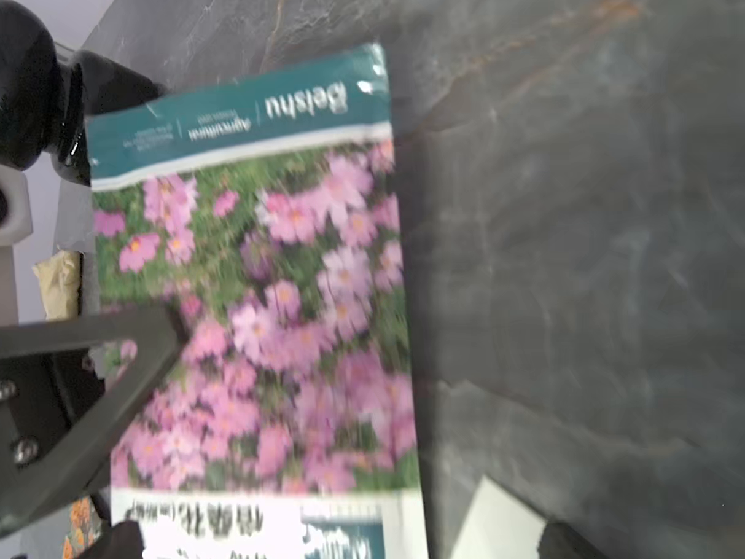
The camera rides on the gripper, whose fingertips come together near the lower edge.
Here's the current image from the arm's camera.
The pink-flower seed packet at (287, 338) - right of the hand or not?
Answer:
No.
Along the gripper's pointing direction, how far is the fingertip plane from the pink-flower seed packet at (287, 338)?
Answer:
2 inches.
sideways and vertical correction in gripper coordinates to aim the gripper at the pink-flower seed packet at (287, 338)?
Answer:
Left by 1 inch / up by 1 inch.
